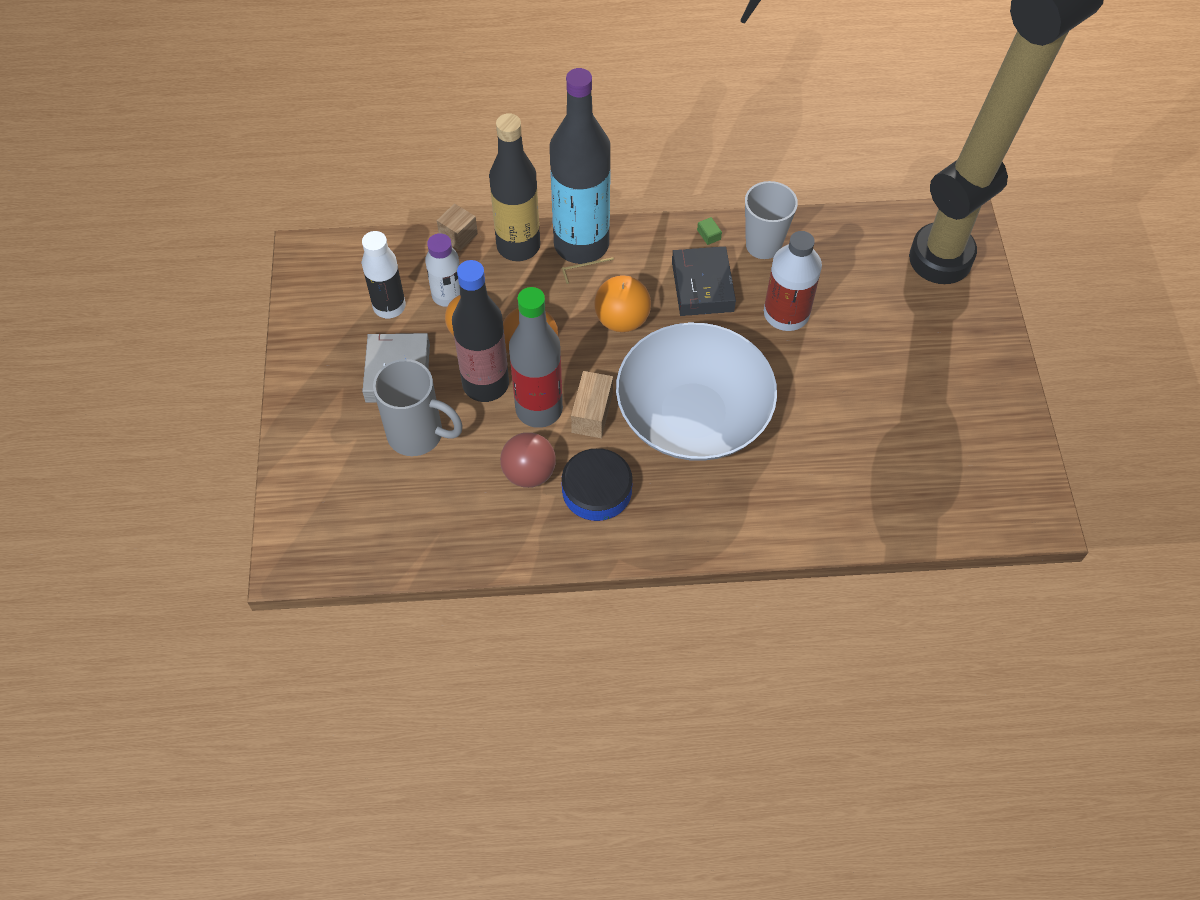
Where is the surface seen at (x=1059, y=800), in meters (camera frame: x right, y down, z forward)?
(0.745, 0.569, 2.114)

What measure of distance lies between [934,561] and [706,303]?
440 mm

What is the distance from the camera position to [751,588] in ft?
7.537

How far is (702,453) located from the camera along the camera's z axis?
5.224ft

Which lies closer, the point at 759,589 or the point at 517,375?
the point at 517,375

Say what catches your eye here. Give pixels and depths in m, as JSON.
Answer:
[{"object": "block", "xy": [592, 404], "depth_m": 1.598}]

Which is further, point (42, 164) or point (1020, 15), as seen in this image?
point (42, 164)

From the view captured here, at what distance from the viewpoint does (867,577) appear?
2308mm

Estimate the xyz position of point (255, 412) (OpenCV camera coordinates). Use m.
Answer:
(-0.654, -0.071, 2.474)

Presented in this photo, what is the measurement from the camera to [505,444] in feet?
5.120

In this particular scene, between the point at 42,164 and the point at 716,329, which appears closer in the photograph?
the point at 716,329

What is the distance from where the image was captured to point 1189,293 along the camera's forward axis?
2.619m

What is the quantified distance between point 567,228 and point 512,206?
0.082 meters

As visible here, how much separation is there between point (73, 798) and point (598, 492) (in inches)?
45.06

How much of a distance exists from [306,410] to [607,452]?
38.8 centimetres

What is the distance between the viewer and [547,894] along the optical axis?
2039mm

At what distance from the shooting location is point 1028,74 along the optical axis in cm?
141.7

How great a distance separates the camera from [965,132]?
9.290 ft
